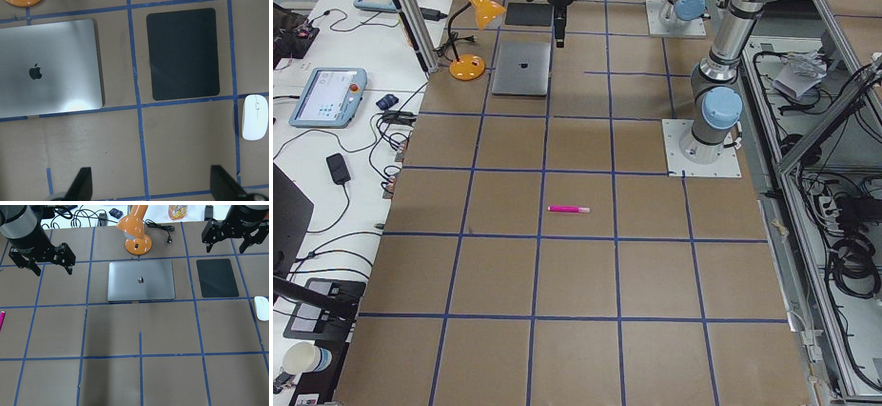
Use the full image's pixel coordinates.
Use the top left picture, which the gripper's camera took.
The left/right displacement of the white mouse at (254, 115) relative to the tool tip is 273mm right.
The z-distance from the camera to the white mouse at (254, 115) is 467mm.
